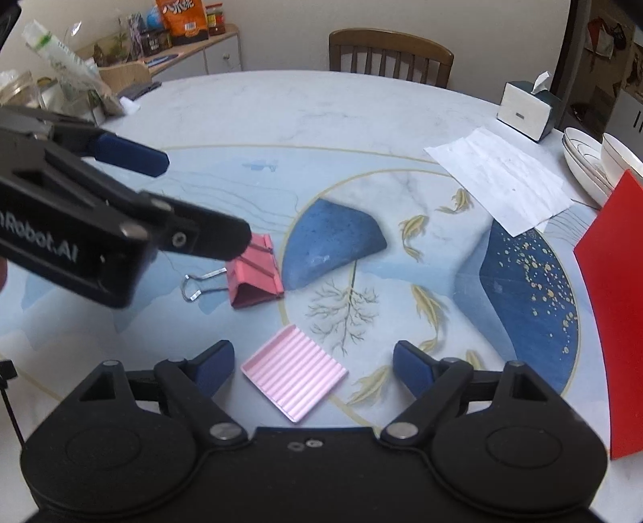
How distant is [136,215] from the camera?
0.247 feet

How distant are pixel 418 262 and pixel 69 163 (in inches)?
8.21

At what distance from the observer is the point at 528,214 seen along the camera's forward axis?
0.794 ft

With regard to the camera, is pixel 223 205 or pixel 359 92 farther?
pixel 359 92

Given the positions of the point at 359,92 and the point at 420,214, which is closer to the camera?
the point at 420,214

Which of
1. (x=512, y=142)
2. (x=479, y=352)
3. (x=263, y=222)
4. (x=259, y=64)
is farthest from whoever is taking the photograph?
(x=259, y=64)

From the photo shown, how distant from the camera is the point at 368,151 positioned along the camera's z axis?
0.965 ft

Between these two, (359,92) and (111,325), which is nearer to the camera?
(111,325)

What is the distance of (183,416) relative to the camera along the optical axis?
0.204 feet

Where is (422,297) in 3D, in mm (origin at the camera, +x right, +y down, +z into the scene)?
(71, 15, 189)

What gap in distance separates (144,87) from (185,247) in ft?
2.064

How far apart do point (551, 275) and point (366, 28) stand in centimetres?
106.9

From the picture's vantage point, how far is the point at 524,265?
206 mm

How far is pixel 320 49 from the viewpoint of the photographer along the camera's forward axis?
909 millimetres

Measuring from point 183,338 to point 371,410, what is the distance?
12.0 centimetres

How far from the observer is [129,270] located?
2.49 inches

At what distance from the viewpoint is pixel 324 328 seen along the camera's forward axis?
6.96 inches

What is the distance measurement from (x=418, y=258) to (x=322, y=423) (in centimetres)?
13.1

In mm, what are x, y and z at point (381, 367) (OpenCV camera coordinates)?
(38, 52, 162)

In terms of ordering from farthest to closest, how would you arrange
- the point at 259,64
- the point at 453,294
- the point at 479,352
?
the point at 259,64 → the point at 453,294 → the point at 479,352

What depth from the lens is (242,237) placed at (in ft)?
0.413

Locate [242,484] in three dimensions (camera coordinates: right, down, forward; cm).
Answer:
(-1.3, 3.7, 4.2)

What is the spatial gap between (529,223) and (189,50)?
0.939m
